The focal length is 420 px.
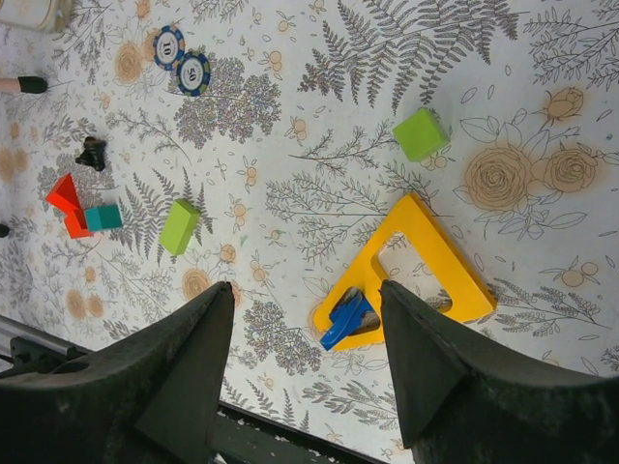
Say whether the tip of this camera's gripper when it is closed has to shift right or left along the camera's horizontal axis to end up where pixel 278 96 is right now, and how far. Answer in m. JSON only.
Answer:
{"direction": "left", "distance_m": 0.025}

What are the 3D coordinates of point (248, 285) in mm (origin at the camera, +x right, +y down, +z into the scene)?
(-57, 50, 385)

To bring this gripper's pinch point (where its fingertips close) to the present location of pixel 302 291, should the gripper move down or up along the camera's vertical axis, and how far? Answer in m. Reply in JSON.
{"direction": "down", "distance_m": 0.031}

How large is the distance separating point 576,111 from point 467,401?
0.804 ft

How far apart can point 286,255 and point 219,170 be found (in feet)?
0.334

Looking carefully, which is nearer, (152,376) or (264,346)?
(152,376)

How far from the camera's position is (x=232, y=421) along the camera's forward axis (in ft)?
1.368

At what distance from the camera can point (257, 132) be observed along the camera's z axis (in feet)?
1.176

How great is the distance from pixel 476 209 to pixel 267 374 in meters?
0.237

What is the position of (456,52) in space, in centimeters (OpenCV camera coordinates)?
(9.6, -11.8, 27.5)

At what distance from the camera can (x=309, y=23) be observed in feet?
1.057

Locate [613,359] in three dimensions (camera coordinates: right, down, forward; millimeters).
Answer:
(187, 78, 254)

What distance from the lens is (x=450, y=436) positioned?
0.076 m

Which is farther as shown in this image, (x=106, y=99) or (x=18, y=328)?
(x=18, y=328)

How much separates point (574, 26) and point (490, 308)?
17.6 centimetres

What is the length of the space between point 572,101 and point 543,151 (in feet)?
0.105

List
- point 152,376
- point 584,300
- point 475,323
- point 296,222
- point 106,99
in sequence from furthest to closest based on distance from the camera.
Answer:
point 106,99 > point 296,222 > point 475,323 > point 584,300 > point 152,376

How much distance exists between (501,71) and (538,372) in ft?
0.810

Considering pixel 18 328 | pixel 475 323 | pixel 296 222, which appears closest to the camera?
pixel 475 323

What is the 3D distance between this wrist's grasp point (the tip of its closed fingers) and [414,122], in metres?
0.166

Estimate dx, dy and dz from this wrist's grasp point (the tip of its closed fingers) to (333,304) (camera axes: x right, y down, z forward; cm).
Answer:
(2.0, 3.6, 17.9)

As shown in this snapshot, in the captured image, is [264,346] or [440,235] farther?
[264,346]

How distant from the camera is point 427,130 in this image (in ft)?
0.874

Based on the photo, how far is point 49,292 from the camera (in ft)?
1.807

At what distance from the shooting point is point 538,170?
10.28 inches

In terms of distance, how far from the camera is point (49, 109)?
0.498 metres

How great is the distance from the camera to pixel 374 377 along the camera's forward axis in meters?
0.335
